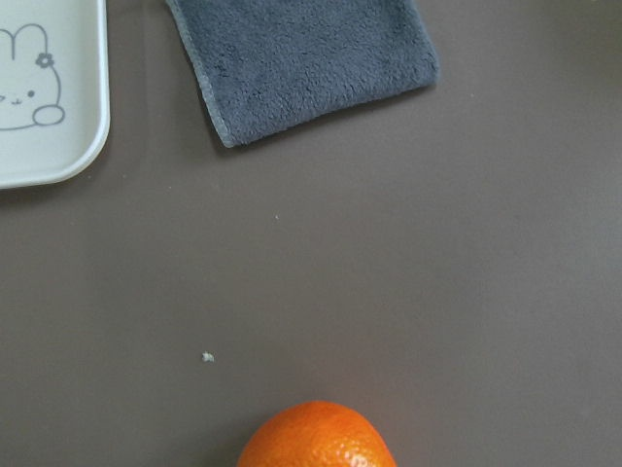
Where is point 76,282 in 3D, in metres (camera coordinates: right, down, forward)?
(-0.127, 0.027, 0.242)

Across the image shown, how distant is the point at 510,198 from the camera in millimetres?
236

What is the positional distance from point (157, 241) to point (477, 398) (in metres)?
0.18

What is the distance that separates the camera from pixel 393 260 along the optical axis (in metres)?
0.23

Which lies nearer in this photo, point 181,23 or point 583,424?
point 583,424

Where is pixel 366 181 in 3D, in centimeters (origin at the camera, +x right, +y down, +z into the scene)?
(2.9, -2.7, 24.1)

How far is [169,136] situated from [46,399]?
0.15 metres

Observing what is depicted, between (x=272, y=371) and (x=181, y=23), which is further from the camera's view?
(x=181, y=23)

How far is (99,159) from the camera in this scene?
0.25 meters

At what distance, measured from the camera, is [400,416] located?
224 millimetres

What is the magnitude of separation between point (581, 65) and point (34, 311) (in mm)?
324

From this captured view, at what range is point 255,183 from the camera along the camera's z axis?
0.24 meters

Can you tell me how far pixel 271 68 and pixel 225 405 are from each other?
0.582ft

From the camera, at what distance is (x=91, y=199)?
248mm

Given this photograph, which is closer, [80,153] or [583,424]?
[583,424]

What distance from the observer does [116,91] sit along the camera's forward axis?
256 mm

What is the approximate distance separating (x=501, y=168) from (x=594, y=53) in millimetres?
84

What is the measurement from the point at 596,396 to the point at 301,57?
0.23m

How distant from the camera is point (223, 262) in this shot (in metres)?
0.24

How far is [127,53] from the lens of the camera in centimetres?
25.9

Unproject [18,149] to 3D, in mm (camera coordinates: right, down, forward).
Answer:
(-165, -47, 252)
